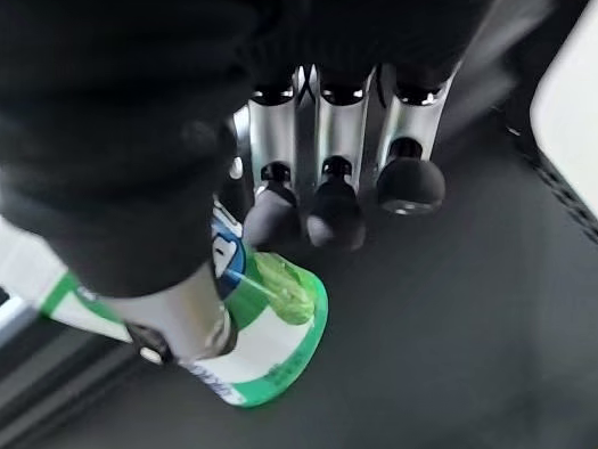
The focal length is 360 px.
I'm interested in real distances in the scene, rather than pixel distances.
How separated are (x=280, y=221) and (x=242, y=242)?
0.023 m

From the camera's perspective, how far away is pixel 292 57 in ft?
0.258

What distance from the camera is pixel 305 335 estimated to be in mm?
157

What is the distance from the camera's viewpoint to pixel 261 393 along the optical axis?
15.5 cm

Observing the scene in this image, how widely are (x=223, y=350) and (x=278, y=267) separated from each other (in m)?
0.044

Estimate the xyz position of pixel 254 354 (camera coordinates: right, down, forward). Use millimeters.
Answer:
(-18, 54, 147)

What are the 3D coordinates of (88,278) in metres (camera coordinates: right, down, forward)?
(-0.042, 0.011, 0.072)

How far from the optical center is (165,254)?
72 millimetres

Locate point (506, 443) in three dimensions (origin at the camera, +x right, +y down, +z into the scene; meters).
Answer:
(0.280, 0.297, 0.466)

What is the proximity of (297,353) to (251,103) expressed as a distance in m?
0.104

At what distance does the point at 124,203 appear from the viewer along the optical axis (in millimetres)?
61

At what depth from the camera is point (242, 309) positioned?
0.141 meters

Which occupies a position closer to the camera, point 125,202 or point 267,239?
point 125,202

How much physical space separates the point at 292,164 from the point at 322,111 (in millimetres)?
24

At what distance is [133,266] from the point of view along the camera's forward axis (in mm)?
71

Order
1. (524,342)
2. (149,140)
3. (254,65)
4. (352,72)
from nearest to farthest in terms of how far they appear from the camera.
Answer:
(149,140) → (254,65) → (352,72) → (524,342)

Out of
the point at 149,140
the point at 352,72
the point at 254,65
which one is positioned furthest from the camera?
the point at 352,72

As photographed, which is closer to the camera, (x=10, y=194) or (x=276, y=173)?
(x=10, y=194)

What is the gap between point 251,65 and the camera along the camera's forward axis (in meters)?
0.079

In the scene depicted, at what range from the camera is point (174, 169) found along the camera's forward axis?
0.061 metres

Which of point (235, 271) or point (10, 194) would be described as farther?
point (235, 271)
